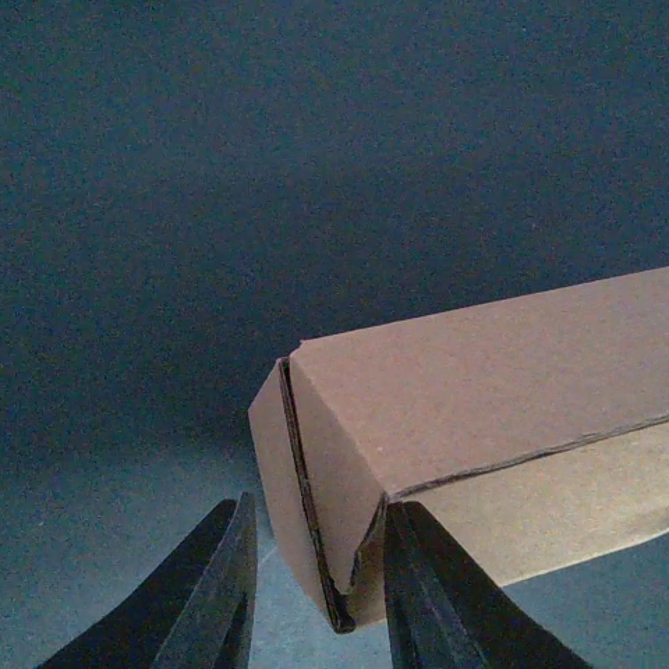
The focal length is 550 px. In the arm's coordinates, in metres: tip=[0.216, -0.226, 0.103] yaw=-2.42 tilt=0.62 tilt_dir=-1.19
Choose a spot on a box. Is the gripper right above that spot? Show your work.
Box: pixel (572, 424)
Where the gripper would land: (321, 528)
Gap right in the image ≈ 0.036 m
Gap up in the image ≈ 0.018 m
Image right, in the arm's axes = (cos(yaw), sin(yaw)) = (cos(-2.42), sin(-2.42)) = (-0.751, -0.661)
Image up, in the arm's axes = (-sin(yaw), cos(yaw)) = (0.661, -0.751)
Move = gap right · image right + gap up · image up = 0.036 · (-0.751, -0.661) + 0.018 · (0.661, -0.751) = (-0.015, -0.037) m
Target = tip + move = (0.216, -0.226) + (-0.015, -0.037) = (0.201, -0.263) m
Length of the move = √((-0.015)² + (-0.037)²) = 0.040 m
Lined up (within 0.02 m)? 0.040 ≥ 0.02, so no
